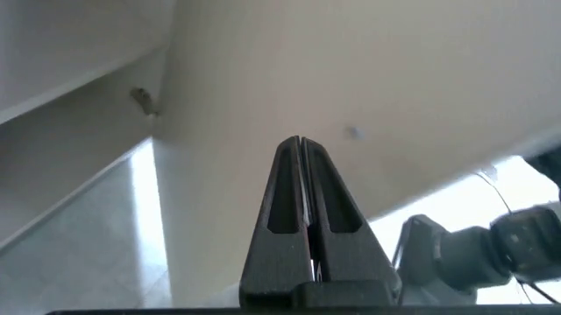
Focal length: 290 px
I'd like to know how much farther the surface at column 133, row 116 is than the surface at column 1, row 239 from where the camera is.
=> 18.1 centimeters behind.
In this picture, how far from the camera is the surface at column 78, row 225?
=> Close to 62.0 centimeters.
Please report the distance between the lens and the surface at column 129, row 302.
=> Maybe 61.9 centimeters.
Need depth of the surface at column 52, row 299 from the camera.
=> That's 55.2 centimeters.
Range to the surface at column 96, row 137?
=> I'd say 60.6 centimeters.
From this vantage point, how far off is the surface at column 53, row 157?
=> Maybe 54.8 centimeters.
